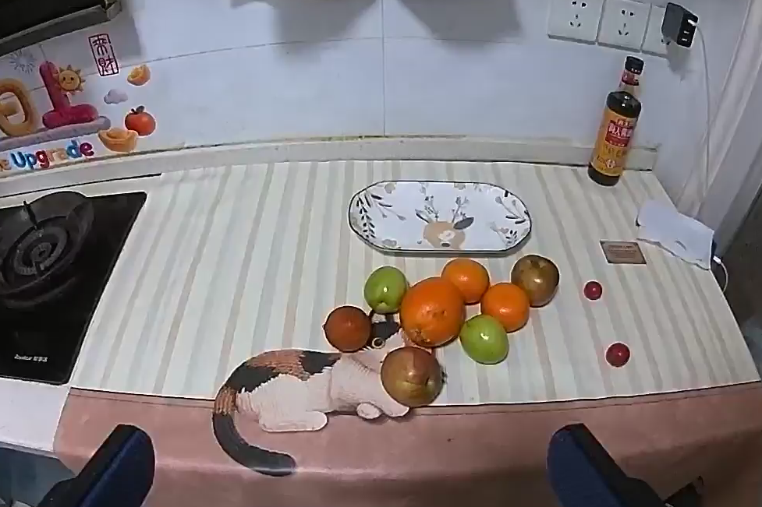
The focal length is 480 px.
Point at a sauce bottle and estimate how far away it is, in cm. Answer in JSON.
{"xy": [621, 115], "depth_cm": 66.5}
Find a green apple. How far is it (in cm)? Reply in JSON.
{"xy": [483, 336], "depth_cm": 53.8}
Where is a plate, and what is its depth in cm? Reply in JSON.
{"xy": [400, 217], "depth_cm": 72.7}
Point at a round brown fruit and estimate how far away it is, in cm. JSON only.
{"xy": [534, 273], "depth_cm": 58.0}
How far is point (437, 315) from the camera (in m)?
0.541
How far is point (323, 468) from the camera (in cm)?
48.9
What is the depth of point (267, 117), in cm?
78.5
